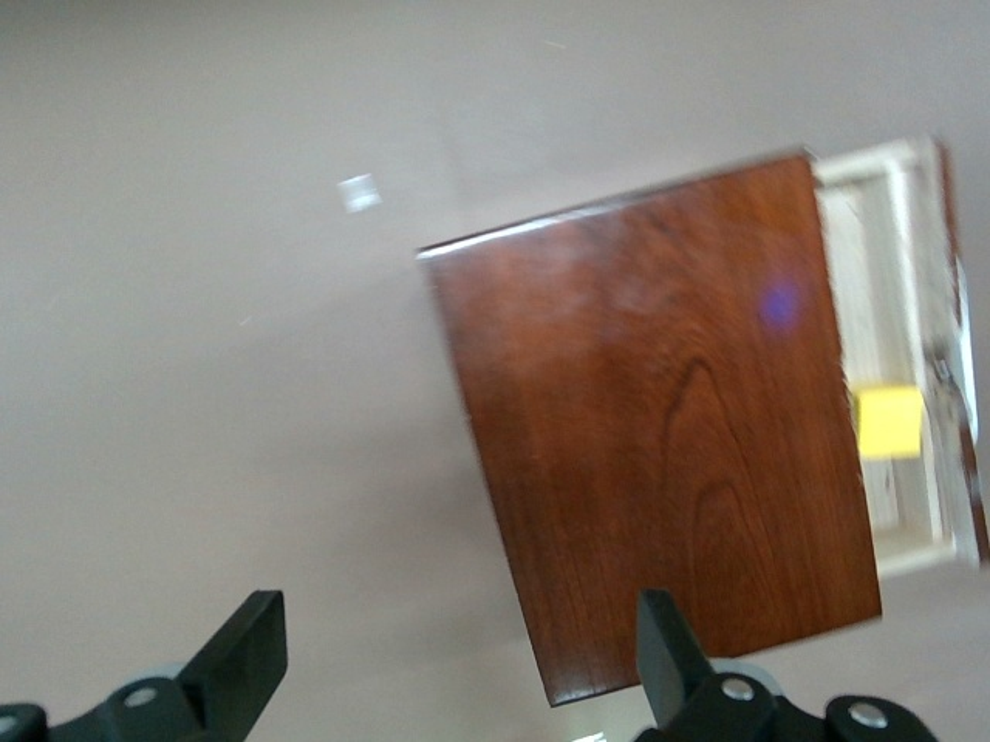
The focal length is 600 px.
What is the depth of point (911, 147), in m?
0.42
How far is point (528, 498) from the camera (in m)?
0.41
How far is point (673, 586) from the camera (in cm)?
42.7
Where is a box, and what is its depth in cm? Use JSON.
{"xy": [665, 418], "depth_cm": 40.4}
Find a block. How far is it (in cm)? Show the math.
Position in the image: (887, 421)
Edge pixels: (888, 385), (892, 458)
Size in pixels = √((892 - 888)² + (458 - 385)²) = 73 px
Actual size ≈ 5.7 cm
Distance from the camera = focal length · actual size / size in pixels = 600 · 5.7 / 73 = 46.8 cm
